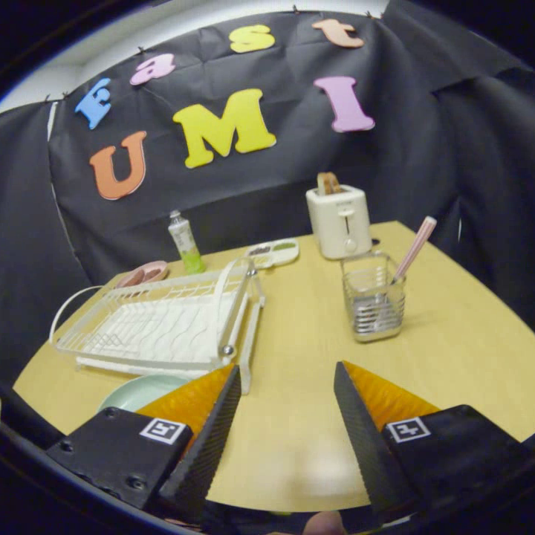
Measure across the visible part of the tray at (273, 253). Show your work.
Real size ~ 13.0 cm
Edges: (254, 258), (298, 249)
Size in pixels = sqrt((298 - 254)**2 + (258 - 249)**2) = 45 px
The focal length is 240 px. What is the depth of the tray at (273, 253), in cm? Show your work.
Distance from the camera = focal length * real size / size in pixels = 240 * 13.0 / 45 = 69.3 cm
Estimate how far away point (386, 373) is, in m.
0.24
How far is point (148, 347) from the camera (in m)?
0.35
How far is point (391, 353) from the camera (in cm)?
27.2
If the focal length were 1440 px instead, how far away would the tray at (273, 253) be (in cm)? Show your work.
Distance from the camera = focal length * real size / size in pixels = 1440 * 13.0 / 45 = 416.0 cm
